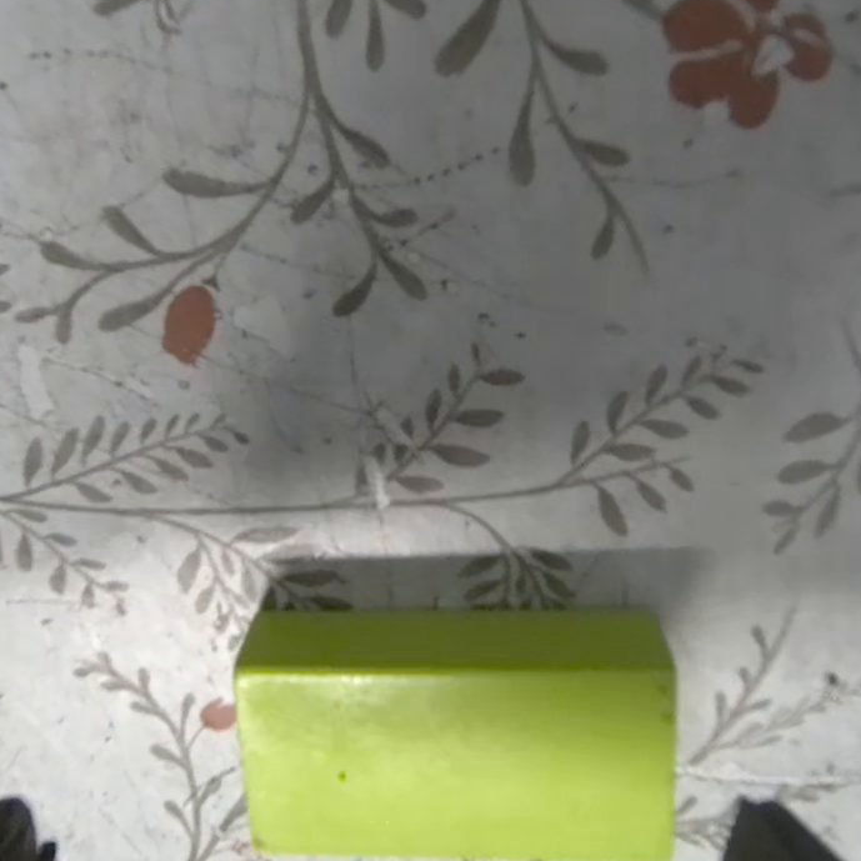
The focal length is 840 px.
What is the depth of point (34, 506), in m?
0.131
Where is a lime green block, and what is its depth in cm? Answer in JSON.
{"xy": [456, 747], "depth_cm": 11.7}
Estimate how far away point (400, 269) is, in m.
0.116
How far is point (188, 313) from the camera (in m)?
0.120
